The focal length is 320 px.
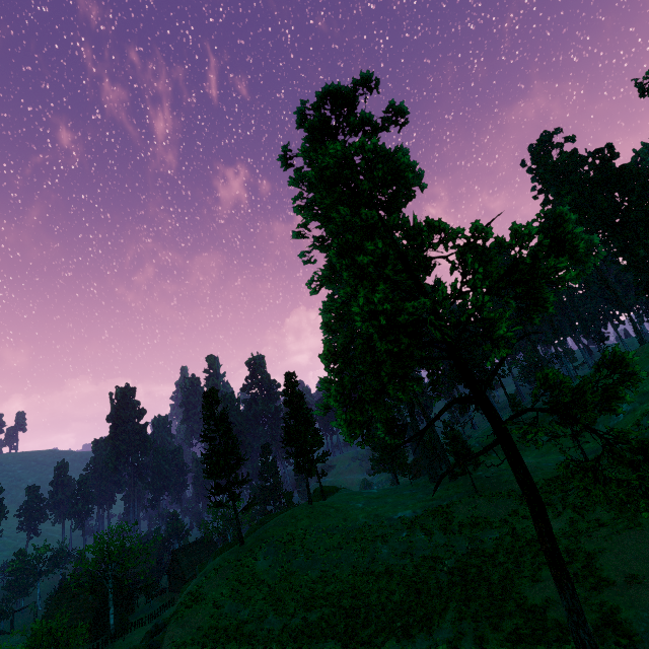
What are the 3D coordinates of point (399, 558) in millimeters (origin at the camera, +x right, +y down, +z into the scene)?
(6184, 19392, 26922)

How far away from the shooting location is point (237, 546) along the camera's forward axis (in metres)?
33.8

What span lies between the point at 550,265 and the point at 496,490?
3254 centimetres

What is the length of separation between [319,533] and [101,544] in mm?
48663

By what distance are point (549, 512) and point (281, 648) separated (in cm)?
2114

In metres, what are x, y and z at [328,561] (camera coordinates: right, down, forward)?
(0.32, 21.34, 29.25)

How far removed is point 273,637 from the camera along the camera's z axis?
23.0m

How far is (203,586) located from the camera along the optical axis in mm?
28703

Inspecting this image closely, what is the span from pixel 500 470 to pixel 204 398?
34.7 meters

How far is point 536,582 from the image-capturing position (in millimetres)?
17172

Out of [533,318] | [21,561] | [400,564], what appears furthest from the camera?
[21,561]

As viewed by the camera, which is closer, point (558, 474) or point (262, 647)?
point (262, 647)

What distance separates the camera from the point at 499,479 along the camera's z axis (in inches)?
1347

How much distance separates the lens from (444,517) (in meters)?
30.0

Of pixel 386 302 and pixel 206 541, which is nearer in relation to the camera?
pixel 386 302

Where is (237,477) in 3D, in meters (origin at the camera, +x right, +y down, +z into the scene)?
(-9.91, 17.45, 37.09)

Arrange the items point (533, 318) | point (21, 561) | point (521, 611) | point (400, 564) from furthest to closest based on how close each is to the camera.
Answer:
1. point (21, 561)
2. point (400, 564)
3. point (521, 611)
4. point (533, 318)

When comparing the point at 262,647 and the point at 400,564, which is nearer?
the point at 262,647

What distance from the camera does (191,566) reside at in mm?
65375

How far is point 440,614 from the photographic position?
1792cm

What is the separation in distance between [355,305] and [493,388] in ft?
195

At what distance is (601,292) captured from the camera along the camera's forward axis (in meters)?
79.9

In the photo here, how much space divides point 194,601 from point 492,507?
2697cm
